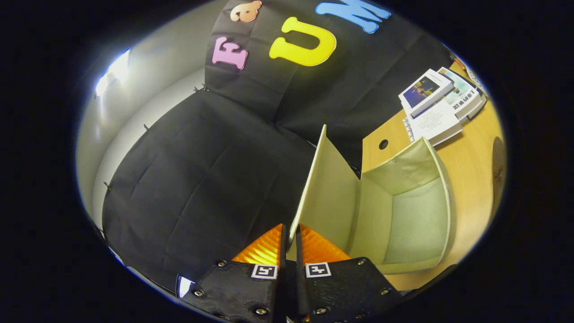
Input: Camera distance of the spot at pixel (231, 211)?
Output: ~645 mm
Input: What's the distance to the spot at pixel (250, 158) from the camera position?
Output: ~803 mm
Input: how far behind the spot at pixel (333, 259), depth-wise, is the spot at pixel (240, 73)?
Output: ~654 mm
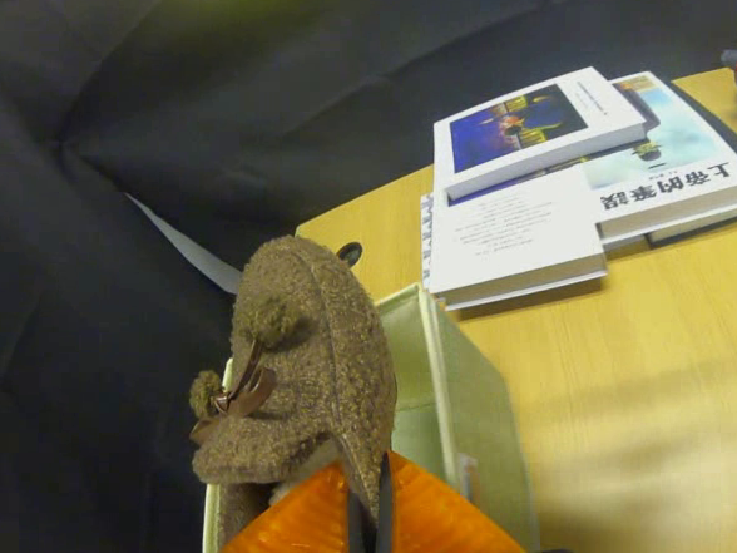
Input: Camera distance of the spot at pixel (164, 424)?
Output: ~710 mm
Input: What's the distance to the brown fuzzy shoe @ (297, 371) from the camera position?
Output: ~142 mm
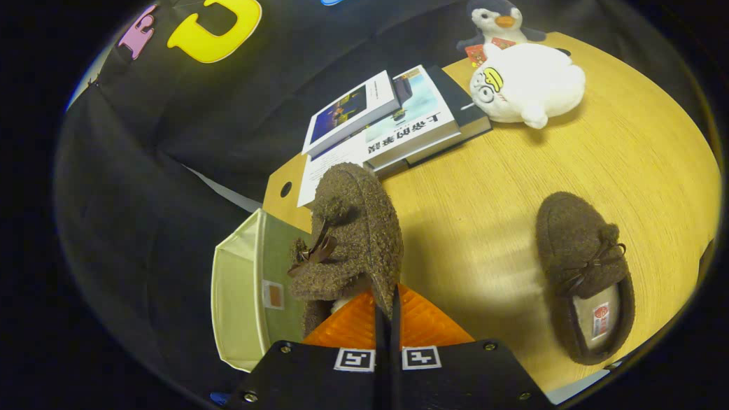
Input: Camera distance of the desk @ (494, 217)?
Output: ~268 mm
Input: What's the distance to the open storage box @ (243, 294) from the camera position?
Output: ~369 mm
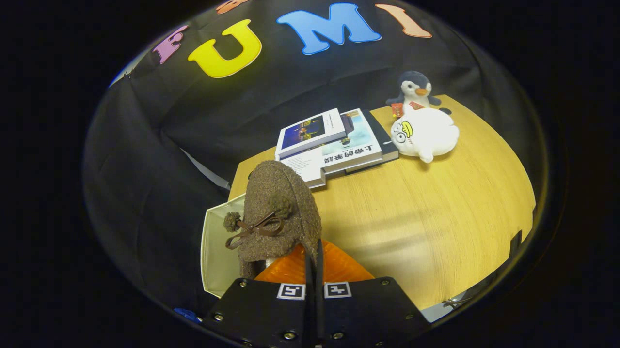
Input: Camera distance of the brown woolly shoe @ (278, 212)?
Output: ~132 mm
Input: What's the distance to the wooden table @ (426, 217) from the camera position?
Output: ~278 mm
